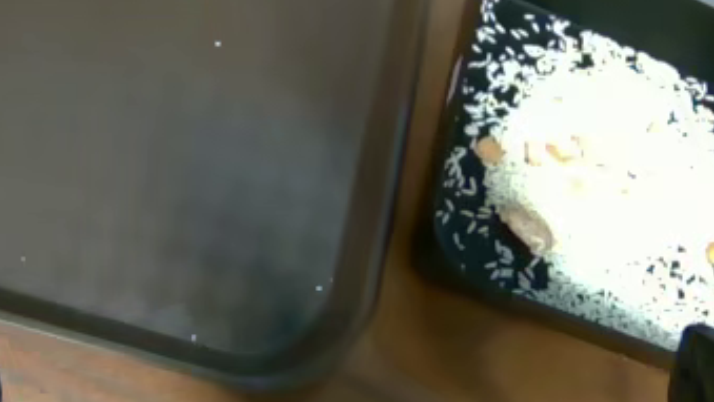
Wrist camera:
teleop check: sideways distance from claw to the black tray at (34, 89)? Left 11.8 cm
Along the approach direction, how far is the black tray at (34, 89) past the fingertips? 18.8 cm
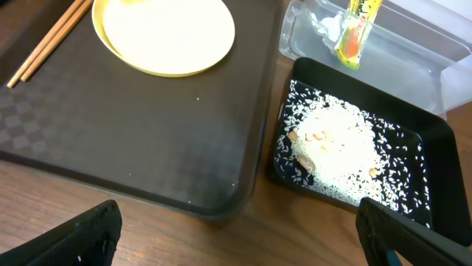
teleop check: sideways distance from claw to the yellow plate at (169, 36)? Left 9.2 cm
Along the approach direction, how far is the yellow plate at (169, 36) past the fingertips? 28.8 cm
